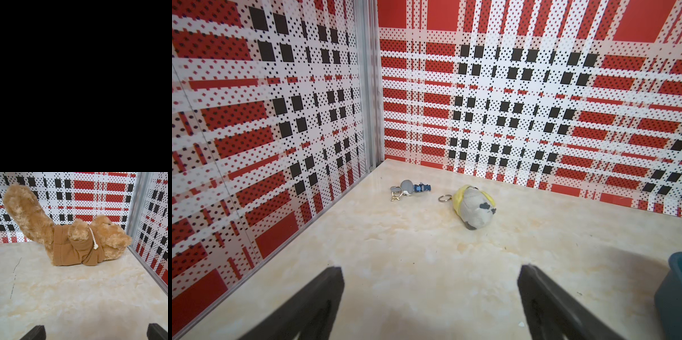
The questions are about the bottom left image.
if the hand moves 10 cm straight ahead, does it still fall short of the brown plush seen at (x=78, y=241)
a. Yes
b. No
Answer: a. Yes
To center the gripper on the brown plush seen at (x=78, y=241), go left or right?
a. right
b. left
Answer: b. left
